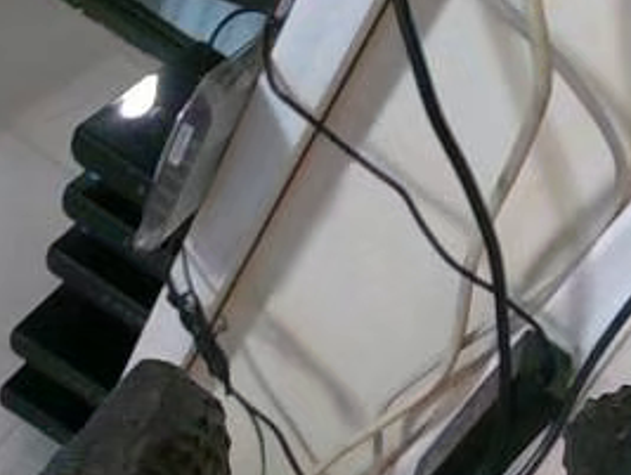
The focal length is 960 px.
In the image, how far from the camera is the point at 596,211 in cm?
51.7

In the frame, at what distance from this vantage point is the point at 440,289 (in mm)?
574

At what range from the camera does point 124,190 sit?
67.8 cm

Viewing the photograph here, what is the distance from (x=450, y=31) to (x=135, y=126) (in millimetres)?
265

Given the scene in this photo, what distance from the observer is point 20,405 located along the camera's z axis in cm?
86.5

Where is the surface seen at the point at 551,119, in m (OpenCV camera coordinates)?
(0.123, -0.061, 0.495)

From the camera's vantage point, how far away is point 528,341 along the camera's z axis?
0.53 m

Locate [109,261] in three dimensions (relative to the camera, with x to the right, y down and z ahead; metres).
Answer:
(-0.163, 0.020, 0.757)

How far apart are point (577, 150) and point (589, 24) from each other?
0.07m

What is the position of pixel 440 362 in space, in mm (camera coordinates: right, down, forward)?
(80, 80, 595)

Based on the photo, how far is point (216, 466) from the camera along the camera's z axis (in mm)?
91

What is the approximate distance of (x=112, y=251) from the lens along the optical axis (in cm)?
75.6

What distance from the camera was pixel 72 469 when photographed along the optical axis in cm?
7.7

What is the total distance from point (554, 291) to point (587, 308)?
0.02 metres

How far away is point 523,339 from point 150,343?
275 mm

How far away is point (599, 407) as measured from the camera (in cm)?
10.0

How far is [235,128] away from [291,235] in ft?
0.30

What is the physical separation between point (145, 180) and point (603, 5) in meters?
0.33
